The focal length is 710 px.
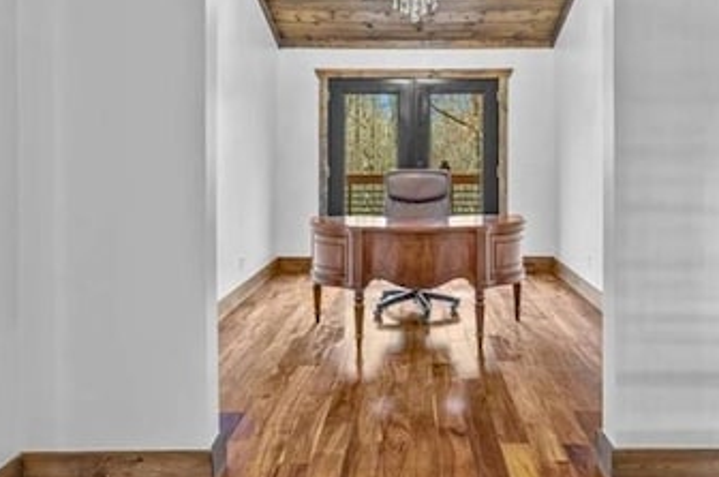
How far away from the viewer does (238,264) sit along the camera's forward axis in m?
5.98

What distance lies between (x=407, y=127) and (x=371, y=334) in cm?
321

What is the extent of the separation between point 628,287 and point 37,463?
6.97ft

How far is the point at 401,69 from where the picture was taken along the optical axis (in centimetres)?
719

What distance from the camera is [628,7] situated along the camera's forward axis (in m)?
2.38

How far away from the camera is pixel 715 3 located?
2.35 metres

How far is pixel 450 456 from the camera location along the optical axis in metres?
2.79

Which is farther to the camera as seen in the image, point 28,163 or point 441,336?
point 441,336

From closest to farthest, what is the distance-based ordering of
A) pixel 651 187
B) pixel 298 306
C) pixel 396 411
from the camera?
1. pixel 651 187
2. pixel 396 411
3. pixel 298 306

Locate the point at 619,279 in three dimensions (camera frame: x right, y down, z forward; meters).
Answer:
(0.92, 0.14, 2.48)

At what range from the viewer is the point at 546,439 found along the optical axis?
2.93 meters

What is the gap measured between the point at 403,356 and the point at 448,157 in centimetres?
363

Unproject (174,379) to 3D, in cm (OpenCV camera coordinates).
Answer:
(-63, 48, 260)

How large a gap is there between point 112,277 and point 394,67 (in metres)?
5.14

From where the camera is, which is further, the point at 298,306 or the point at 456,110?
the point at 456,110

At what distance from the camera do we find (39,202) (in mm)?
2560

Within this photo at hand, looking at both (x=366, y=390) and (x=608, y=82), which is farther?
(x=366, y=390)

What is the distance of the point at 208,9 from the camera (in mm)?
2521

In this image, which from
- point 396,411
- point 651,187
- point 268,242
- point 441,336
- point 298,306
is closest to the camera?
point 651,187

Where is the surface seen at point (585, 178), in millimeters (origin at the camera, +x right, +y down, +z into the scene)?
(1947, -518, 5962)

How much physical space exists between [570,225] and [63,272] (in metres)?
4.99

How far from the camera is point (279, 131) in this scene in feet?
24.3

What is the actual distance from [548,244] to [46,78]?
18.4ft
